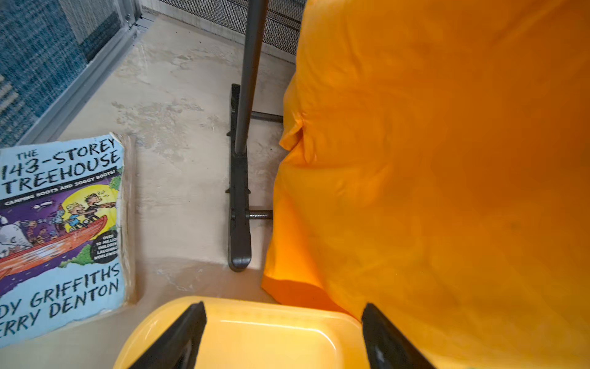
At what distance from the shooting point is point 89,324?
0.196 meters

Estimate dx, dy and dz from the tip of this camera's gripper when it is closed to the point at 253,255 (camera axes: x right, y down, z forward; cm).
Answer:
(-4.1, 4.2, 17.5)

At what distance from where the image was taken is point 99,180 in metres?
0.232

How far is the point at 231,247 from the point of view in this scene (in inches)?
9.82

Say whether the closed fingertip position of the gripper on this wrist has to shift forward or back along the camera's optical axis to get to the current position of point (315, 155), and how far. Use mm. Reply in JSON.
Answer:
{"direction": "forward", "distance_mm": 111}

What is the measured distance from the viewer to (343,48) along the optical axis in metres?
0.115

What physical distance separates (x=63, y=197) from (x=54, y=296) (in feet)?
0.294

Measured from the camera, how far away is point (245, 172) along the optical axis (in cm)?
29.9

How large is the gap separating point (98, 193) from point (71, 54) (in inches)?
10.50

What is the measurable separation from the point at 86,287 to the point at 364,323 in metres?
0.242

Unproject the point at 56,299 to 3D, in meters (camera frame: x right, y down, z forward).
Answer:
(-0.203, 0.101, 0.183)

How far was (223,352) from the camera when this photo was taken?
0.702 ft

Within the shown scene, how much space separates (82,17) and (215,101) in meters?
0.262

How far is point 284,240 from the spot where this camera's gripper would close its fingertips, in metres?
0.163

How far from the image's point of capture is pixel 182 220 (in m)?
0.262

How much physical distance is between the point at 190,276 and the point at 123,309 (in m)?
0.063

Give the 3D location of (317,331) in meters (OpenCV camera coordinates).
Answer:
(0.039, 0.170, 0.246)

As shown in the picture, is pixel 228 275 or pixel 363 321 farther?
pixel 228 275

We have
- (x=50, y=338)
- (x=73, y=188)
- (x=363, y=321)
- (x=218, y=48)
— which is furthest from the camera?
(x=218, y=48)

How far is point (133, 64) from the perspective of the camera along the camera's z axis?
343 millimetres

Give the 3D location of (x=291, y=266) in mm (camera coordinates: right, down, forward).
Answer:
(7, 100, 254)

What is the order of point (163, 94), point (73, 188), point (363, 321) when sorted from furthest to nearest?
point (163, 94) → point (73, 188) → point (363, 321)

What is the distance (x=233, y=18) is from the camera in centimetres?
45.4

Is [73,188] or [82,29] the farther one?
[82,29]

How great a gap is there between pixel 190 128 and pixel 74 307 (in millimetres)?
231

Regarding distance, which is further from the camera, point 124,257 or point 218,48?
point 218,48

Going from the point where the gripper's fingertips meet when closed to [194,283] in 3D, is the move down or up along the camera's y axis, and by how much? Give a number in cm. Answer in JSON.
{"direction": "down", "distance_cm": 6.2}
